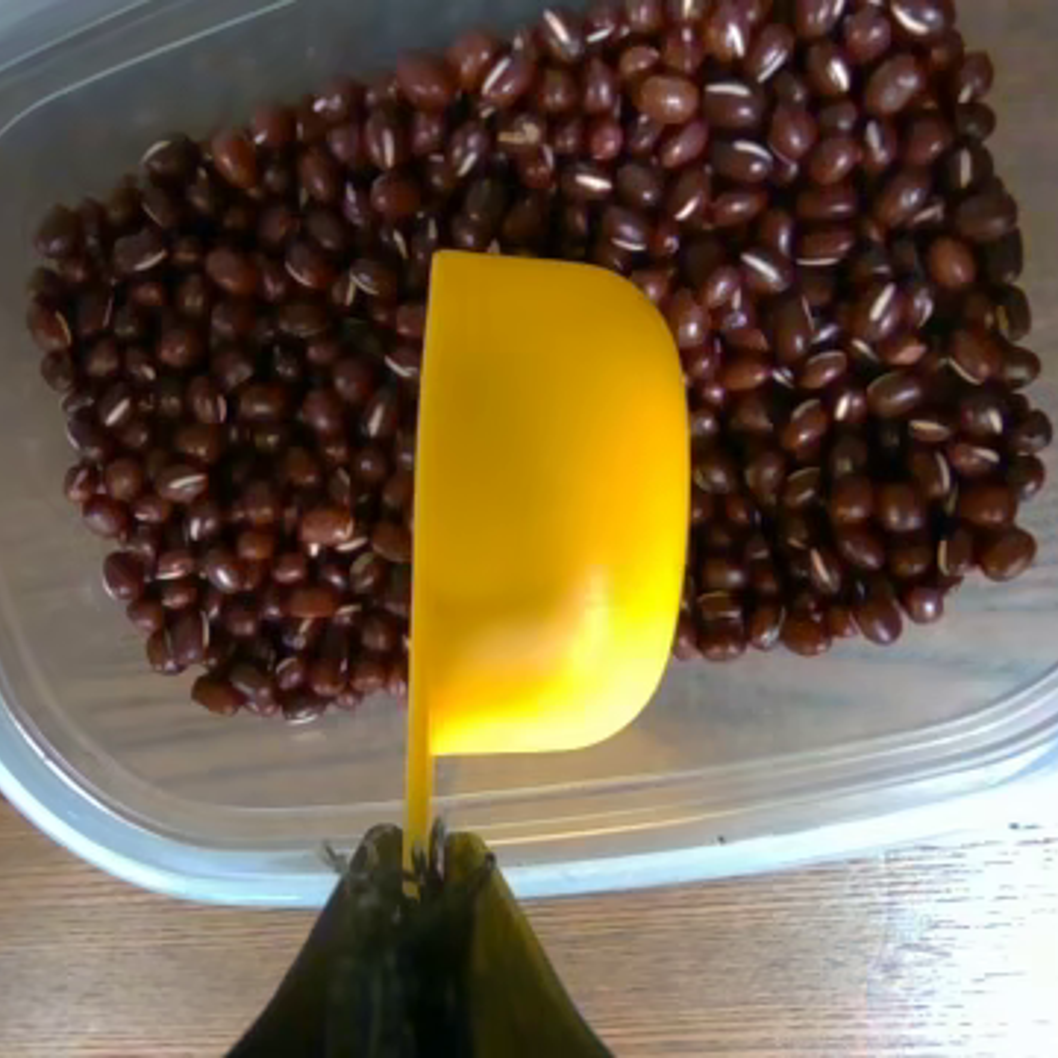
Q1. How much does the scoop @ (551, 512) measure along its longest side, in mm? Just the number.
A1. 57

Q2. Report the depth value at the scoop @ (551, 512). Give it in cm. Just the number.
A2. 10

